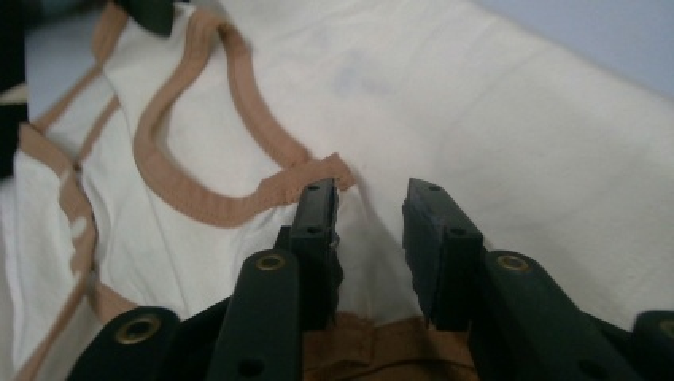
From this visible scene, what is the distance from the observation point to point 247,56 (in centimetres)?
17.3

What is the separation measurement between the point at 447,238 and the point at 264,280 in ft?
0.116

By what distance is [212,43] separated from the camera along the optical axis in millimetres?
184

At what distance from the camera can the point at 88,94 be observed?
0.193 meters

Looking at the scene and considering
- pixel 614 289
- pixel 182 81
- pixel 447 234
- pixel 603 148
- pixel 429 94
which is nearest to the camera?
pixel 447 234

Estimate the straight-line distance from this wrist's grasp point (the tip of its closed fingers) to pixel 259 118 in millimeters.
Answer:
64

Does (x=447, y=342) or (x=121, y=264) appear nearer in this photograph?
(x=447, y=342)

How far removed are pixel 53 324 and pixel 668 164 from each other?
199 mm

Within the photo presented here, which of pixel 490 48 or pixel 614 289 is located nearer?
pixel 614 289

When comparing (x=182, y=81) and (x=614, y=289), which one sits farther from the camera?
(x=182, y=81)

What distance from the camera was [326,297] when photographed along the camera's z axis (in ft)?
0.237

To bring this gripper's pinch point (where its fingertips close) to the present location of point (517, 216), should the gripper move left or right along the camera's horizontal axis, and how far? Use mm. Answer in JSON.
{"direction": "right", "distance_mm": 47}

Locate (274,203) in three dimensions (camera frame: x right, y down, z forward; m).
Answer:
(-0.020, 0.004, 0.109)

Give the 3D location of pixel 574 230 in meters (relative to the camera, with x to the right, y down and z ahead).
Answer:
(0.070, 0.012, 0.101)

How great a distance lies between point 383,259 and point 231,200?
2.14 inches

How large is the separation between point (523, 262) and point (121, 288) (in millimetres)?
129

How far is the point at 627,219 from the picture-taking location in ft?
0.323

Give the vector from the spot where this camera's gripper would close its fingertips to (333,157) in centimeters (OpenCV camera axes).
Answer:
(-1.0, -1.8, 0.8)

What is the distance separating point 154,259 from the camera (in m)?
0.127

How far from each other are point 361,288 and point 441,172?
0.051 meters

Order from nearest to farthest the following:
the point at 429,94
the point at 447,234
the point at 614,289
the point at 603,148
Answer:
the point at 447,234
the point at 614,289
the point at 603,148
the point at 429,94

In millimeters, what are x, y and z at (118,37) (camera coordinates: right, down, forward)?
(-129, -91, 203)

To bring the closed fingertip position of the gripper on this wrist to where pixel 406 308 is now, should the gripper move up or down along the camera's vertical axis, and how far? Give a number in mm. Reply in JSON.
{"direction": "down", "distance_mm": 24}

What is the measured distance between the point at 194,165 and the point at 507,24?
145 millimetres

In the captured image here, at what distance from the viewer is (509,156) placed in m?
0.118

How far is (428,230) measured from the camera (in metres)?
0.075

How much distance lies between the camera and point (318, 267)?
0.071 metres
